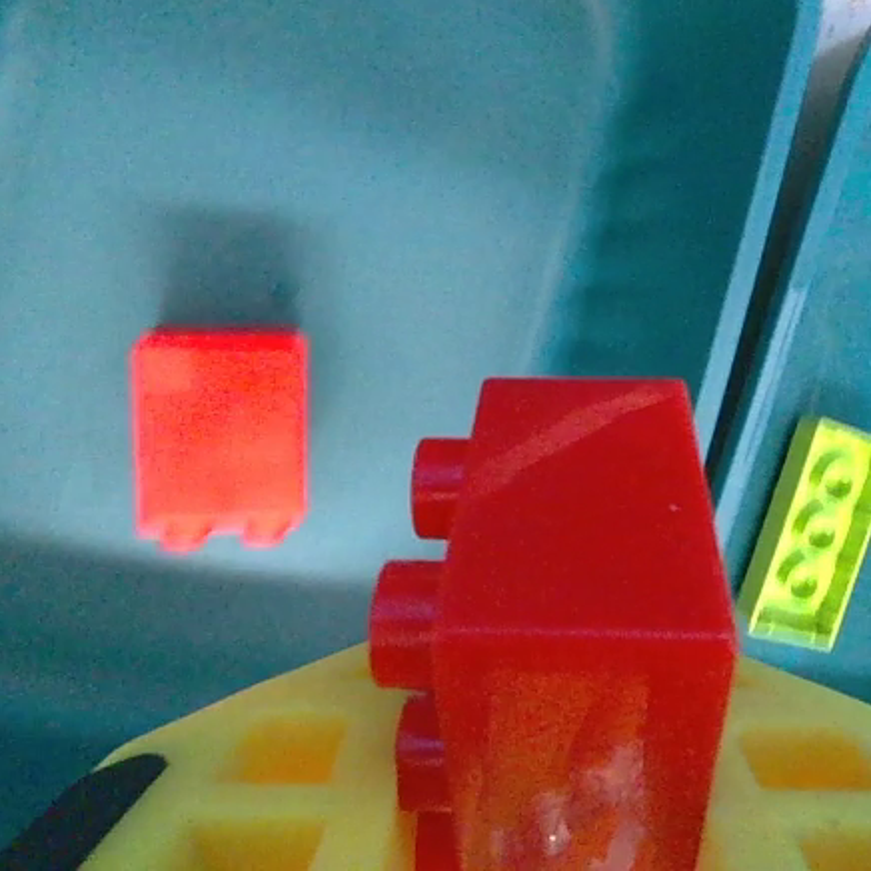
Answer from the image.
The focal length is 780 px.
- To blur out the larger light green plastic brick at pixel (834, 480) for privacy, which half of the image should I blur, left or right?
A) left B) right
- B
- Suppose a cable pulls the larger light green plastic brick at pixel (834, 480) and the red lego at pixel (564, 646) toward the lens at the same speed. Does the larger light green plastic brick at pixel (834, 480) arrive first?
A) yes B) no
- B
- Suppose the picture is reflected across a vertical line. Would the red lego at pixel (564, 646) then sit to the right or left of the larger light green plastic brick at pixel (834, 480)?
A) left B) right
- B
